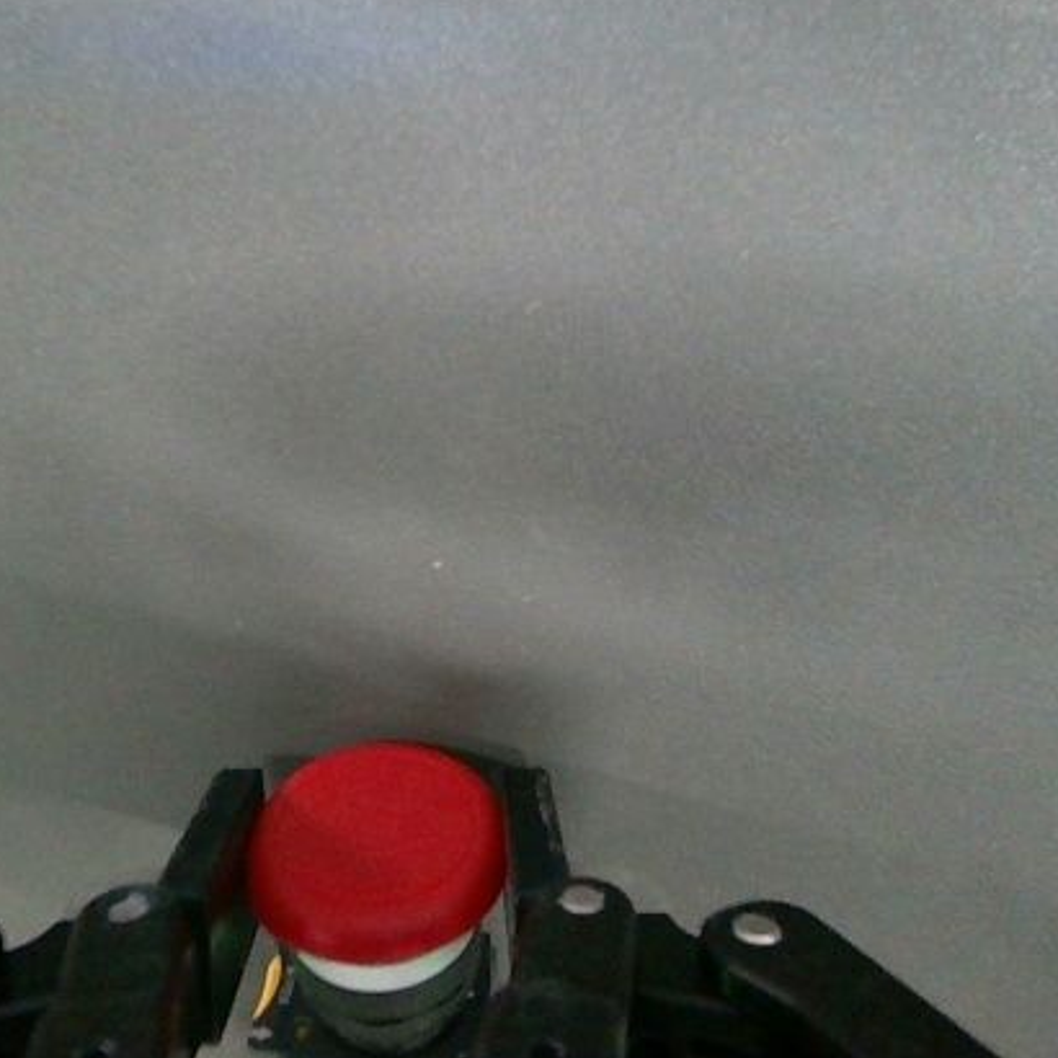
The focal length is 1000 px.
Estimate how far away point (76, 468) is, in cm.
14.6
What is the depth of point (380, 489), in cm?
14.2
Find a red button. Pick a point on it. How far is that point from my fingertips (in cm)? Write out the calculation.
Where the fingertips would meet: pixel (383, 869), depth ~ 16.4 cm
Red button: pixel (378, 852), depth ~ 13.6 cm
Forward = object depth - fingertip depth = 13.6 - 16.4 = -2.8 cm
Right of the fingertips ~ 0.1 cm
Down from the fingertips ~ -1.3 cm
Distance = sqrt(forward**2 + right**2 + down**2) = sqrt((-2.8)**2 + 0.1**2 + (-1.3)**2) = 3.1 cm
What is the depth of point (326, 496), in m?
0.14
